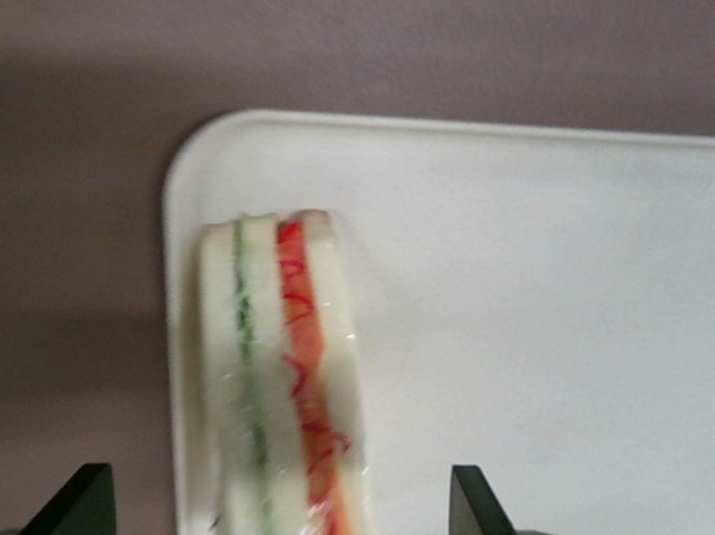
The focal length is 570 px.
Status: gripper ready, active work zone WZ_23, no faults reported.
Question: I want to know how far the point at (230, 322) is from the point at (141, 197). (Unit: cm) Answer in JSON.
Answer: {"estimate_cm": 6.1}

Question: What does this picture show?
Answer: A layered sandwich with green and red-orange fillings lies at the left side of a white tray on a brownish surface, with two dark gripper tips at the bottom edge.

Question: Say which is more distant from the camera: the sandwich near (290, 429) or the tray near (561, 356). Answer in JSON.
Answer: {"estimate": "tray"}

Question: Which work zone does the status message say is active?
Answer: WZ_23

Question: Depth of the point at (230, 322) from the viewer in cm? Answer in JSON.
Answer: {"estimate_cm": 18.6}

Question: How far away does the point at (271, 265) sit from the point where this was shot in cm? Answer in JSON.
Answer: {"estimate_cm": 19.6}

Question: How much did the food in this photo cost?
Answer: Can't tell from the photo

